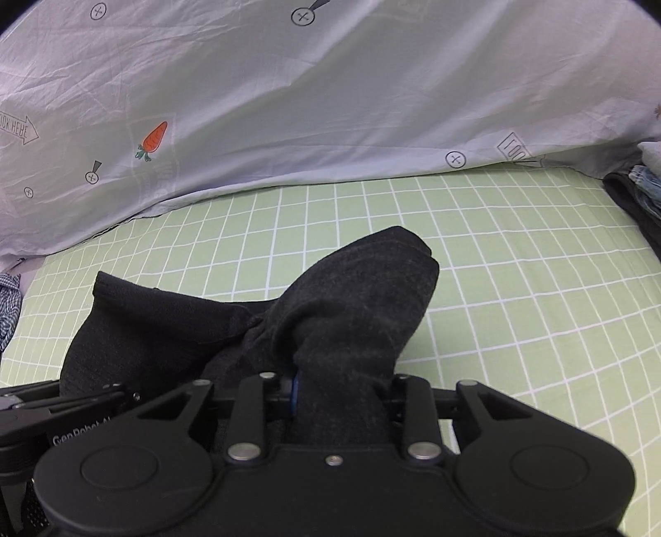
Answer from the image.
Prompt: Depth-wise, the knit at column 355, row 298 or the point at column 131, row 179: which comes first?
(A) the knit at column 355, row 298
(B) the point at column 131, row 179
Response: A

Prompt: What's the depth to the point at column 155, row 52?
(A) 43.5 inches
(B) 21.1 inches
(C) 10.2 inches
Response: C

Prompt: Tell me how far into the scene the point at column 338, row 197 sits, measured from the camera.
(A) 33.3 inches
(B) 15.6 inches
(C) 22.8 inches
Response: B

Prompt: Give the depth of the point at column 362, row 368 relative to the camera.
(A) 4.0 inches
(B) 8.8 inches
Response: A

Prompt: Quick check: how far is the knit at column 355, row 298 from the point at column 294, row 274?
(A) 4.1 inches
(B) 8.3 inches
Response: B

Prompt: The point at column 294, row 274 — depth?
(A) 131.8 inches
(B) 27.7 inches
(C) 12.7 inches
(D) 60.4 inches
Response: C

